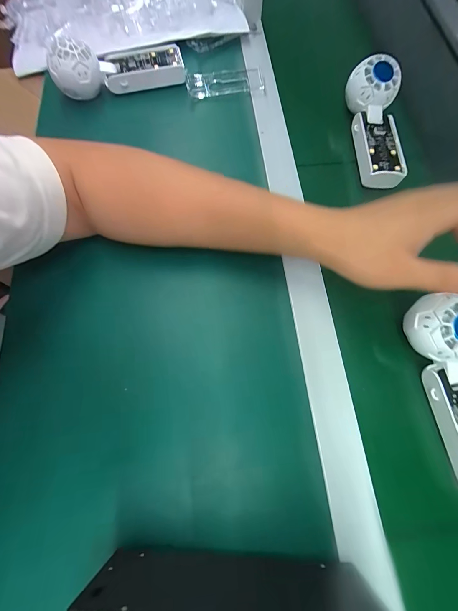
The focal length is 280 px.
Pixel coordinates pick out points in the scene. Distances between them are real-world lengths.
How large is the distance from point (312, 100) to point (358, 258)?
0.765 m

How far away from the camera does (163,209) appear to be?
0.262 m

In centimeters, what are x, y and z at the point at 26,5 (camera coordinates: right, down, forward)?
(-31.7, -47.2, 44.7)

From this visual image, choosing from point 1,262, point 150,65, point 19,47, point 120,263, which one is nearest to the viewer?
point 1,262

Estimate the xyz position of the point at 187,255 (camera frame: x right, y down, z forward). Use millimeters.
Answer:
(-46, -56, 318)

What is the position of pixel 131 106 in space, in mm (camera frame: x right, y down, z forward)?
(-148, -300, 430)

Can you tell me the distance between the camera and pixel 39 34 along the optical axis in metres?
0.443

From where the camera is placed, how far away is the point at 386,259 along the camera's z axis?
224 millimetres

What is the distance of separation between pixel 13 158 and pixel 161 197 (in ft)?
0.382

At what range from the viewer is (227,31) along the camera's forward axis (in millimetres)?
424

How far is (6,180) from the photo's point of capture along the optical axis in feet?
0.699

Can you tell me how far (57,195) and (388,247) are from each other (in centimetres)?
27.9

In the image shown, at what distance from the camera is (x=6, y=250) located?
233 mm

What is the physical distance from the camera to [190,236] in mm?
288

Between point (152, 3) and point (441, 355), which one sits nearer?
point (441, 355)

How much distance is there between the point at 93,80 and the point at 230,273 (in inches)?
12.44

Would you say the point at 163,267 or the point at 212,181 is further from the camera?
the point at 163,267

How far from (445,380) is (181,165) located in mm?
315

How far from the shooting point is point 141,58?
1.296 feet

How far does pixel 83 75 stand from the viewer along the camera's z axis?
37.0cm

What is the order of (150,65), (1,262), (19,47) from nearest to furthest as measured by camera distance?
(1,262) < (150,65) < (19,47)

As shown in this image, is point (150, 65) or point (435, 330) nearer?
point (435, 330)

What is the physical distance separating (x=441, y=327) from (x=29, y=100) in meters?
0.659
